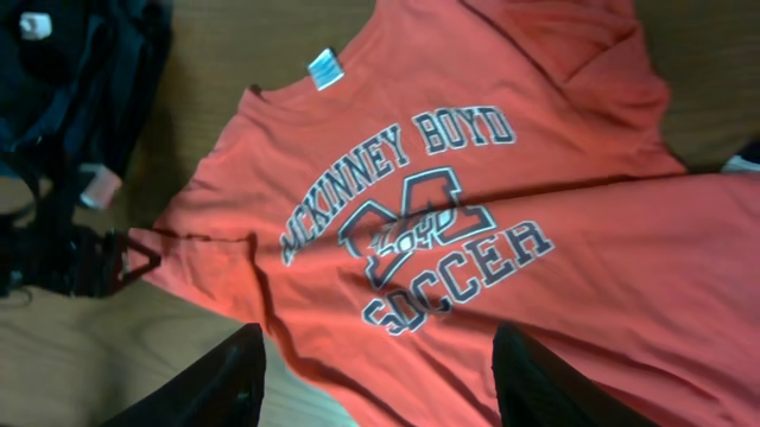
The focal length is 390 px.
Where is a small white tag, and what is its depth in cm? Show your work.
Position in the image: (325, 70)
Opposite edges: (318, 56), (332, 84)
Size in pixels = sqrt((332 - 318)**2 + (84 - 56)**2) = 31 px
Real size ~ 3.7 cm
Distance from the camera = focal length * real size / size in pixels = 390 * 3.7 / 31 = 46.5 cm
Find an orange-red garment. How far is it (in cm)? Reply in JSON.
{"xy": [399, 215], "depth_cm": 41.0}
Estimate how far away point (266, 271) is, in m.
0.447
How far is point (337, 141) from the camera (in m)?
0.432
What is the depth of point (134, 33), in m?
0.458
